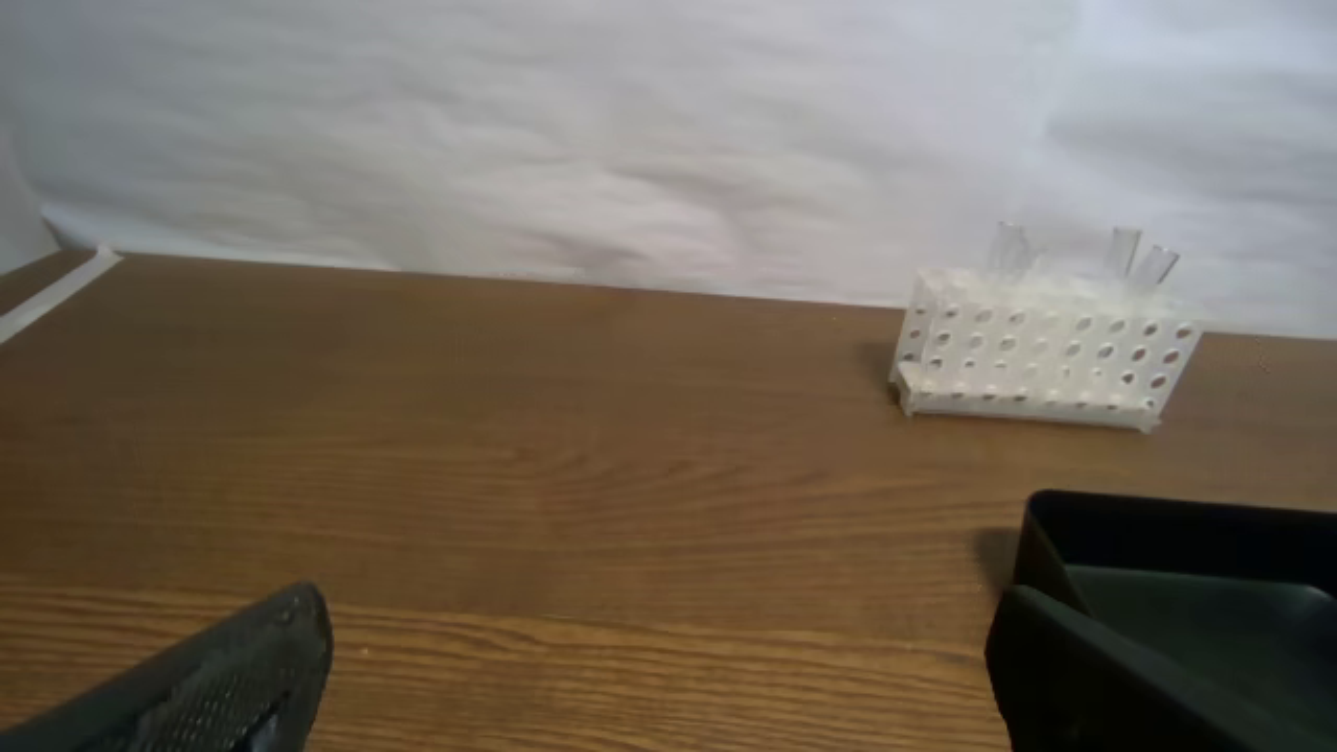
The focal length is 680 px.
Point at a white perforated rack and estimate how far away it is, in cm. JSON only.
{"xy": [1041, 347], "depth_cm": 45.1}
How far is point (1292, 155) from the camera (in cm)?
55.7
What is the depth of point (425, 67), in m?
0.552
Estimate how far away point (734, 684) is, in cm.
28.5
